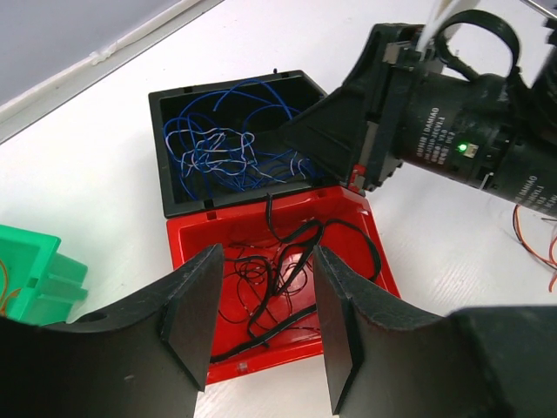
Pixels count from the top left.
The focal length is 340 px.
* **depth reading for the red bin located at 365,218 (cm):** 31
* **the surface at 18,45 ↔ the red bin located at 365,218 distance (cm):** 39
* **depth at the black bin located at 160,148 (cm):** 28
* **front-most of the surface at 450,124, the surface at 18,45:** surface at 450,124
